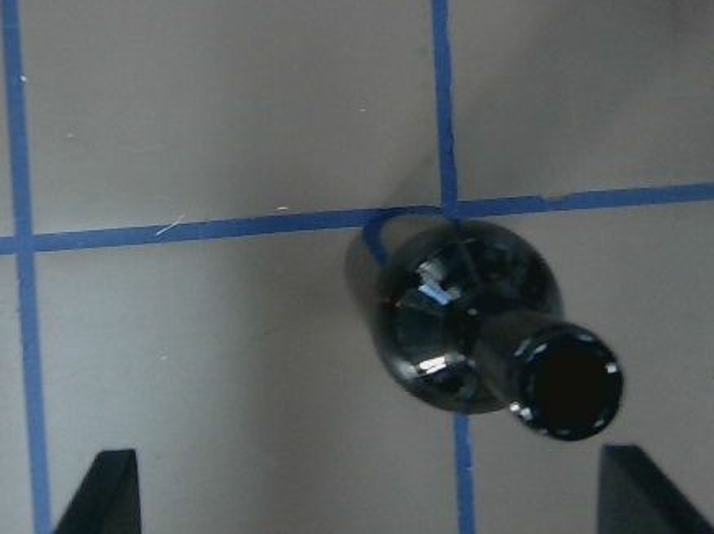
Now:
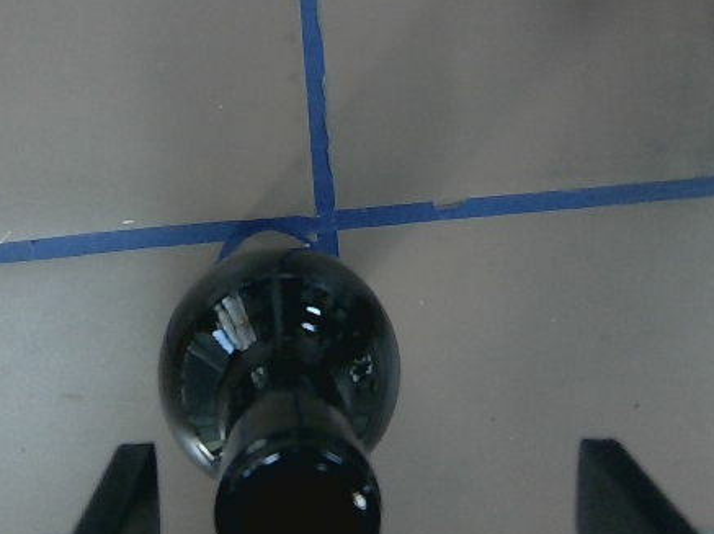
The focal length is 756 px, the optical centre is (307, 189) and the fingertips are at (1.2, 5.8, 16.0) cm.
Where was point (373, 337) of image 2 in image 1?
[545, 291]
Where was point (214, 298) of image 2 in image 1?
[414, 262]
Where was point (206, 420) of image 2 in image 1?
[431, 346]
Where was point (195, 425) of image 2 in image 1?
[410, 353]
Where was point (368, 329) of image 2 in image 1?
[543, 284]
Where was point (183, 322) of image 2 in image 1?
[391, 282]
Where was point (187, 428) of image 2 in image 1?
[399, 357]
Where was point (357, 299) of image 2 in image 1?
[529, 256]
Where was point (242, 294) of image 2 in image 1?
[439, 258]
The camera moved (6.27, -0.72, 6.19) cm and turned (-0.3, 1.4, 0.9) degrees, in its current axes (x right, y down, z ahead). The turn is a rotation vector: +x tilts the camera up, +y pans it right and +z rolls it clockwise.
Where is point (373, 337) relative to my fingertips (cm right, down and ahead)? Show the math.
Same point in image 1: (545, 291)
Lens distortion: small
Corrected for the turn = (545, 291) rotated by (0.3, -1.4, -0.9) degrees = (526, 283)
Disparity in x = 526 - 373 = 153 px
Pixels from centre = 526 - 307 = 219 px
Depth = (focal length * move right - pixels from centre * move ahead) / disparity = (756 * 6.27 - 219 * 6.19) / 153 = (4740.12 - 1355.61) / 153 = 3384.51 / 153 = 22.1 cm
Right of the camera = (x - centre x) * depth / focal length = (373 - 307) * 22.1 / 756 = 1.9 cm
Down from the camera = (y - centre y) * depth / focal length = (337 - 189) * 22.1 / 756 = 4.3 cm
From the fingertips = (right, down, depth) - fingertips = (1.9, 4.3, 22.1) - (1.2, 5.8, 16.0) = (0.7, -1.5, 6.1) cm
Between the fingers? no
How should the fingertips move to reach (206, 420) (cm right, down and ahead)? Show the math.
Same point in image 1: (431, 346)
Lens distortion: small
Corrected for the turn = (431, 346) rotated by (0.3, -1.4, -0.9) degrees = (414, 339)
Disparity in x = 414 - 206 = 208 px
Pixels from centre = 414 - 307 = 107 px
Depth = (focal length * move right - pixels from centre * move ahead) / disparity = (756 * 6.27 - 107 * 6.19) / 208 = (4740.12 - 662.33) / 208 = 4077.79 / 208 = 19.6 cm
Right of the camera = (x - centre x) * depth / focal length = (206 - 307) * 19.6 / 756 = -2.6 cm
Down from the camera = (y - centre y) * depth / focal length = (420 - 189) * 19.6 / 756 = 6.0 cm
From the fingertips = (right, down, depth) - fingertips = (-2.6, 6.0, 19.6) - (1.2, 5.8, 16.0) = (-3.8, 0.2, 3.6) cm
Between the fingers? no
